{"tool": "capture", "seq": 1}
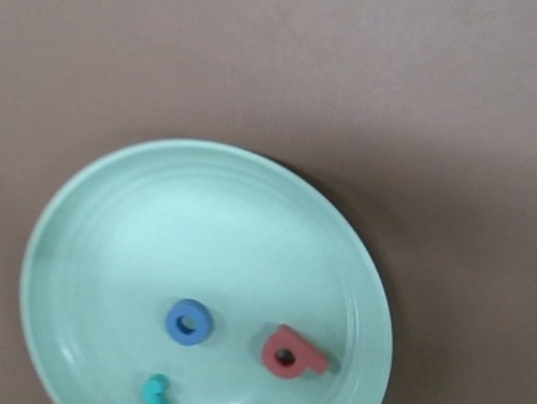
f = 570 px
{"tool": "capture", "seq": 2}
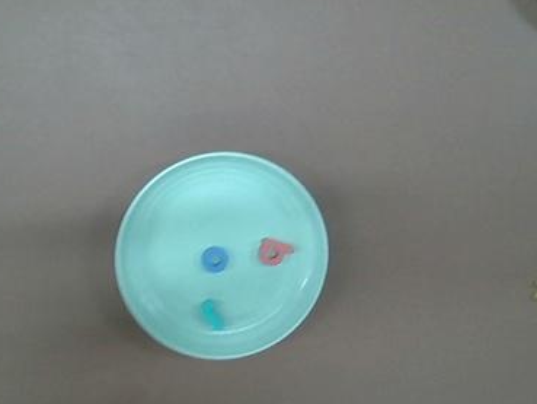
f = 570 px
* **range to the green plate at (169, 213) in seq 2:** 52.8 cm
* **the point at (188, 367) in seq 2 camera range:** 55.9 cm
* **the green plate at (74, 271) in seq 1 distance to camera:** 30.7 cm
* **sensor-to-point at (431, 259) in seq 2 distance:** 58.9 cm
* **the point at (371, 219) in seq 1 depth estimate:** 28.1 cm
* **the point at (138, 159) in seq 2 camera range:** 51.9 cm
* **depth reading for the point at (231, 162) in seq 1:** 27.0 cm
